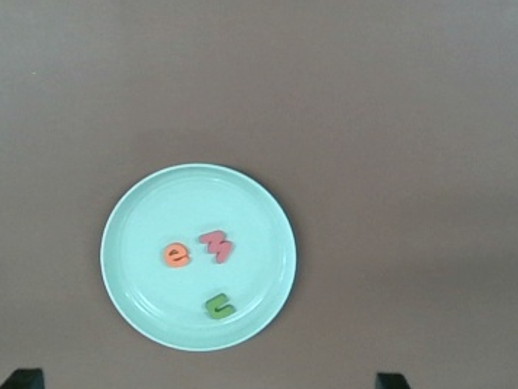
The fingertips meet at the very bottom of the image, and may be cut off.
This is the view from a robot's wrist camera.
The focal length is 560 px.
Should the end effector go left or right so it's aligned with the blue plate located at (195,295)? left
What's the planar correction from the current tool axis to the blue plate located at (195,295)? left by 1.8 inches / down by 4.4 inches
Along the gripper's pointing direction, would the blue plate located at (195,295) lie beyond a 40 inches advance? no
